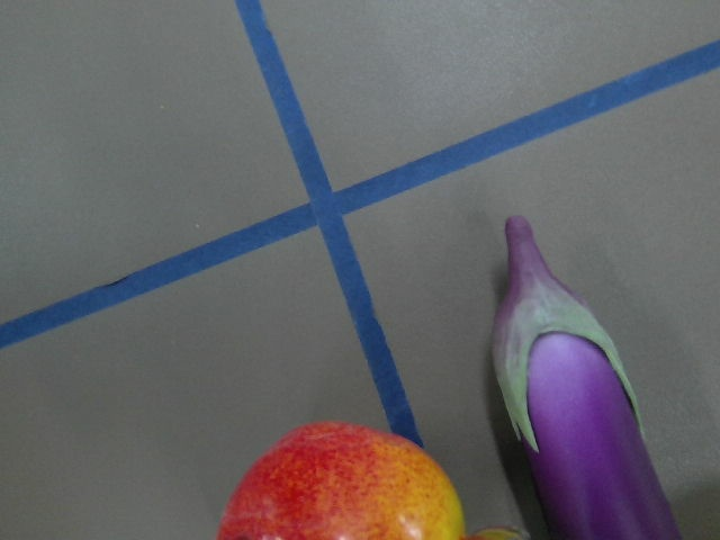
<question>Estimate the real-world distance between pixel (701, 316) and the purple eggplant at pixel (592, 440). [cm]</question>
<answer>6.8</answer>
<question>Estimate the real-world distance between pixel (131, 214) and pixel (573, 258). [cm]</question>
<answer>18.0</answer>
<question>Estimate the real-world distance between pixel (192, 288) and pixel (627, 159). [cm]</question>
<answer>17.7</answer>
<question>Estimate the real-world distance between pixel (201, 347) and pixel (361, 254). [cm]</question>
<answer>7.5</answer>
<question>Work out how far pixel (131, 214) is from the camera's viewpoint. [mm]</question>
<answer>220</answer>
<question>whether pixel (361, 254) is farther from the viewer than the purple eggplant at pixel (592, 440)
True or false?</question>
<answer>true</answer>
